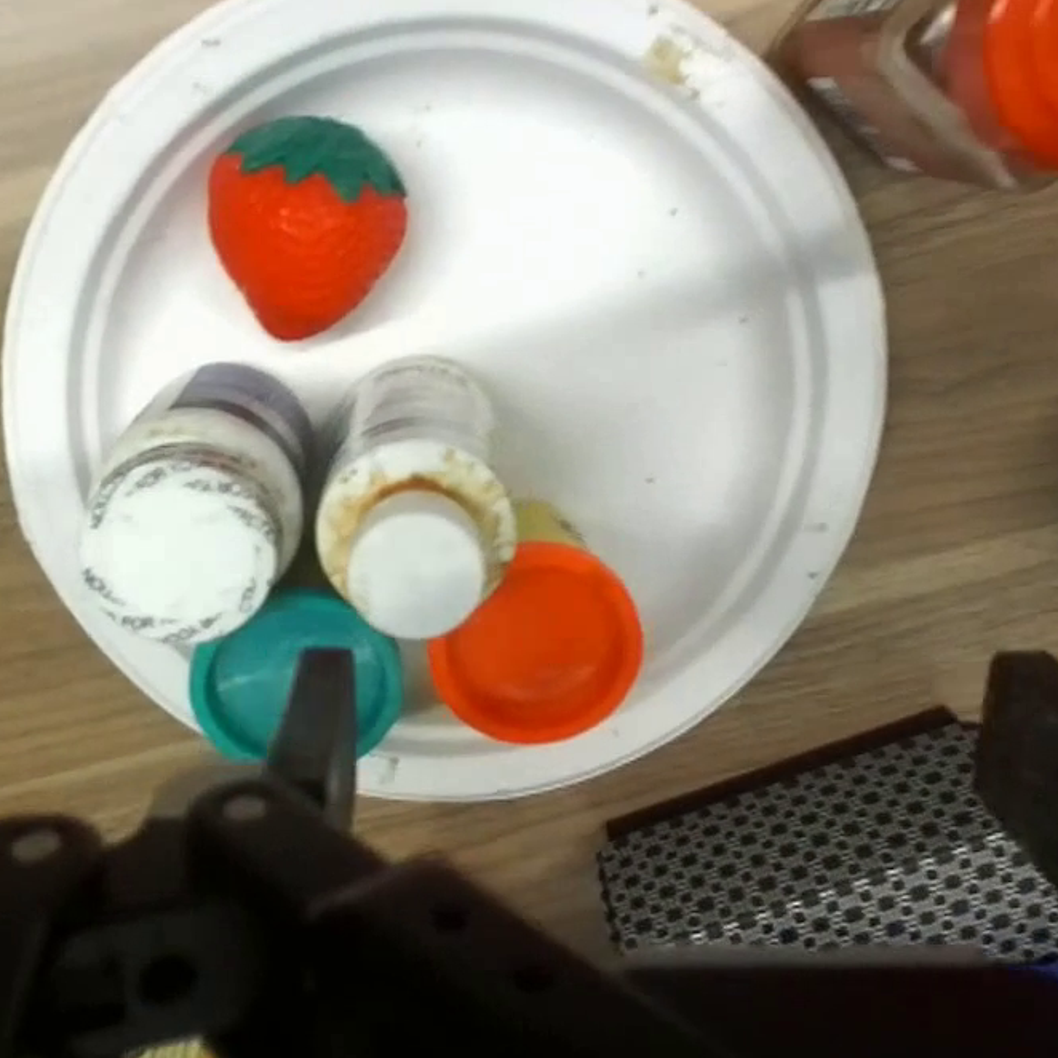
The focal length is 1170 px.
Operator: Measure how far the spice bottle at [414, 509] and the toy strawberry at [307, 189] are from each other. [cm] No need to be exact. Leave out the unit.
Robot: 8
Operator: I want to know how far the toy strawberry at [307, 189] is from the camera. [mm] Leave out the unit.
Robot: 248
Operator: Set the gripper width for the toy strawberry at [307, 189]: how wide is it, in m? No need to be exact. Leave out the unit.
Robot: 0.04
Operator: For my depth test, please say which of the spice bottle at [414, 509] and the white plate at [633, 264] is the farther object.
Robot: white plate
